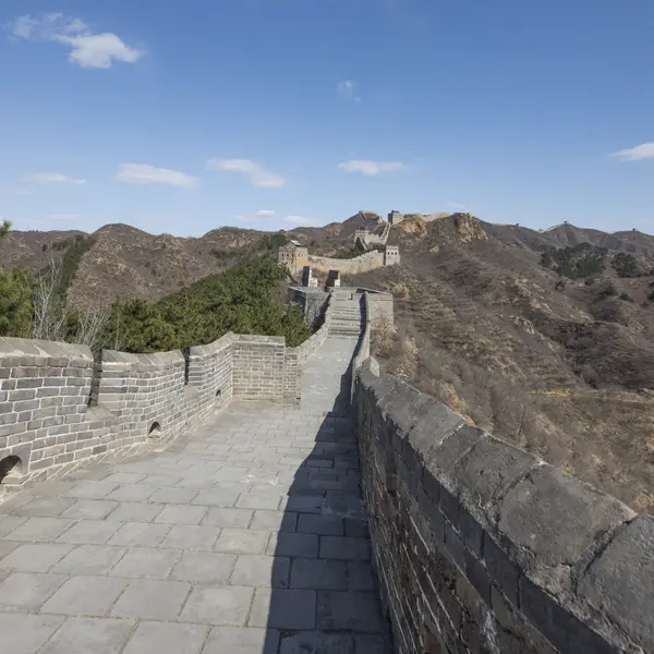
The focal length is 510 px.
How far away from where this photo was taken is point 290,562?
3.73m

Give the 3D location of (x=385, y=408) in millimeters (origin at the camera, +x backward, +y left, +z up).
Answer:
(-3562, -406, -565)

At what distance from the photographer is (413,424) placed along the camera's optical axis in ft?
8.99

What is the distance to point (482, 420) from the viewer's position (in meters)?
24.0

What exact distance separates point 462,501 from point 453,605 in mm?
406

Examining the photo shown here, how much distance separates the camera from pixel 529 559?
1.32 meters

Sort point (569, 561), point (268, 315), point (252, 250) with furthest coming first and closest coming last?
point (252, 250)
point (268, 315)
point (569, 561)

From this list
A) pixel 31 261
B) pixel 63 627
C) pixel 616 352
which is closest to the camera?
pixel 63 627

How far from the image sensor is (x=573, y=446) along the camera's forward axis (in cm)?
2544

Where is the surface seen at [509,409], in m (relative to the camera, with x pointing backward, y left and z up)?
(-27.53, -9.82, -4.43)

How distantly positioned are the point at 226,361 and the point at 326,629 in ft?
28.9

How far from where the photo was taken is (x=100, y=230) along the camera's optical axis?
242ft

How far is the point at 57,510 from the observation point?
13.8 ft

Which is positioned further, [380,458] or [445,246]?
[445,246]

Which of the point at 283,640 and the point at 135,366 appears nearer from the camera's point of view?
the point at 283,640

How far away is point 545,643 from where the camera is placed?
124cm

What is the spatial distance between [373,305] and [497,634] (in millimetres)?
32000

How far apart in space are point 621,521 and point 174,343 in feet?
36.9

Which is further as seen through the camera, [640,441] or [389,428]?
[640,441]

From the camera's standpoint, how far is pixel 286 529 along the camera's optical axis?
4324 mm

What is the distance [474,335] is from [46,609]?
41.0 meters

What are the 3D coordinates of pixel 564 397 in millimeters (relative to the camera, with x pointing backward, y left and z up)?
(-34125, -15811, -4689)

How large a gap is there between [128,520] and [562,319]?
51790 millimetres
